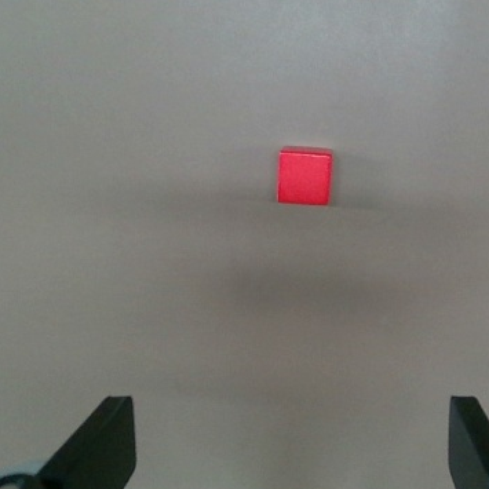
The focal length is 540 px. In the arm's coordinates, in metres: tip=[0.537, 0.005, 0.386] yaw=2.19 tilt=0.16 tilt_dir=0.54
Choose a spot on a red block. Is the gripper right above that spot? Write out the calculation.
Red block: at (305, 167)
Where the gripper would land: (319, 183)
Error right in the image ≈ -0.013 m
Error up in the image ≈ 0.016 m
Image right, in the arm's axes = (cos(yaw), sin(yaw)) = (cos(2.19), sin(2.19)) = (-0.580, 0.814)
Image up, in the arm's axes = (-sin(yaw), cos(yaw)) = (-0.814, -0.580)
Move = error right × image right + error up × image up = -0.013 × (-0.580, 0.814) + 0.016 × (-0.814, -0.580) = (-0.005, -0.020) m
Goal = tip + move = (0.537, 0.005) + (-0.005, -0.020) = (0.532, -0.015) m
Length of the move = √((-0.005)² + (-0.020)²) = 0.021 m
Lined up (within 0.02 m)? 0.021 ≥ 0.02, so no
